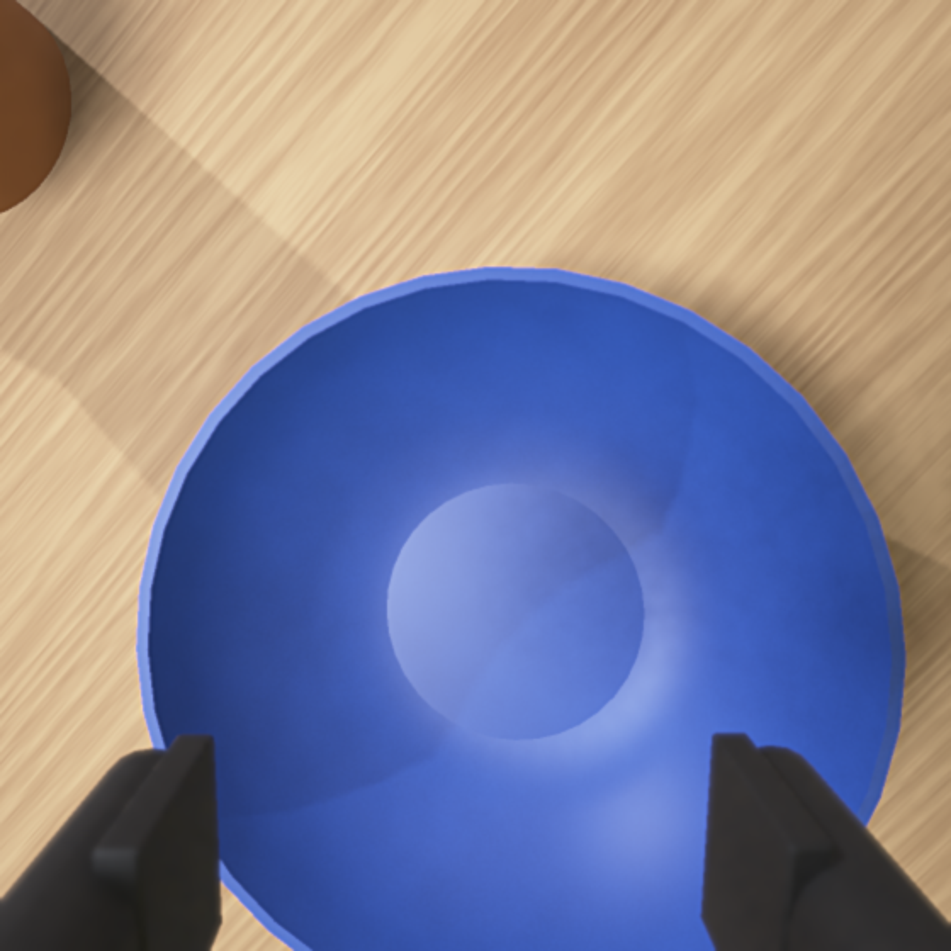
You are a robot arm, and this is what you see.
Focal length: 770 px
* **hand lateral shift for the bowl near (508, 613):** Right 0.6 inches.
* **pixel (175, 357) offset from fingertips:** Left 3.5 inches, up 2.3 inches, forward 6.3 inches.
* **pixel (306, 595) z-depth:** 8.9 inches.
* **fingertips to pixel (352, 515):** 5.4 inches.
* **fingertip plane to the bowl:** 5.1 inches.
